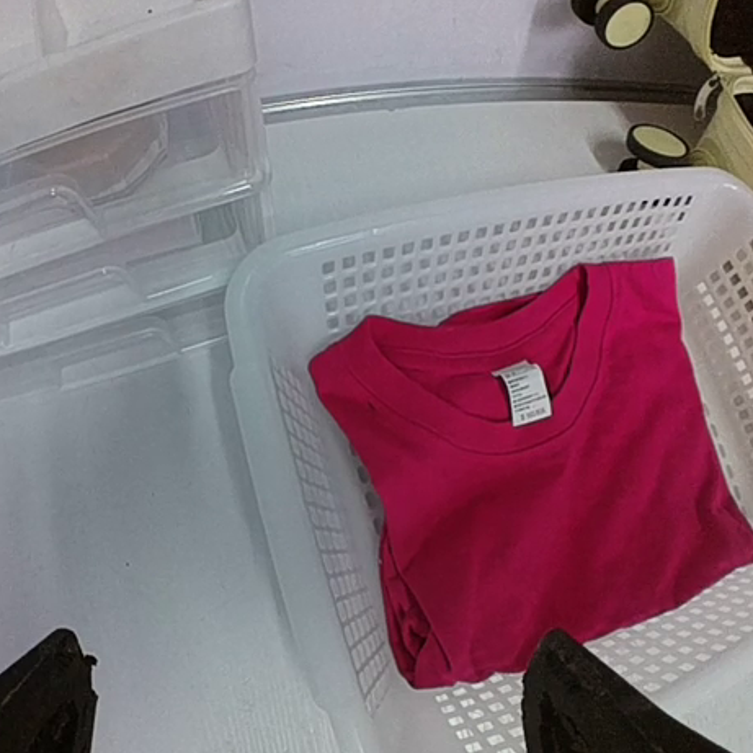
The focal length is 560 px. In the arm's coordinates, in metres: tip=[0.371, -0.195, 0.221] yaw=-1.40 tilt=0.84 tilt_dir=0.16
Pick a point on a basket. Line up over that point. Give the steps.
Basket: at (298, 325)
Going straight down, the gripper lands at: (306, 637)
Gap right in the picture ~ -0.005 m
Gap up in the picture ~ 0.149 m
Picture right, in the arm's axes = (cos(yaw), sin(yaw)) = (cos(-1.40), sin(-1.40)) = (0.170, -0.985)
Picture up, in the arm's axes = (-sin(yaw), cos(yaw)) = (0.985, 0.170)
Move = gap right * picture right + gap up * picture up = -0.005 * (0.170, -0.985) + 0.149 * (0.985, 0.170) = (0.146, 0.030) m
New position = tip + move = (0.371, -0.195) + (0.146, 0.030) = (0.517, -0.165) m
Length of the move = sqrt(0.146**2 + 0.030**2) = 0.149 m
Lined up before the move (within 0.02 m)? 0.149 >= 0.02, so no
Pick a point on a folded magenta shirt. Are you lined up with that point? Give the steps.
Folded magenta shirt: at (574, 521)
Going straight down, the gripper lands at: (306, 637)
Gap right in the picture ~ 0.147 m
Gap up in the picture ~ 0.050 m
Picture right, in the arm's axes = (cos(yaw), sin(yaw)) = (cos(-1.40), sin(-1.40)) = (0.170, -0.985)
Picture up, in the arm's axes = (-sin(yaw), cos(yaw)) = (0.985, 0.170)
Move = gap right * picture right + gap up * picture up = 0.147 * (0.170, -0.985) + 0.050 * (0.985, 0.170) = (0.074, -0.136) m
New position = tip + move = (0.371, -0.195) + (0.074, -0.136) = (0.445, -0.331) m
Length of the move = sqrt(0.074**2 + (-0.136)**2) = 0.155 m
Lined up (within 0.02 m)? 0.155 >= 0.02, so no
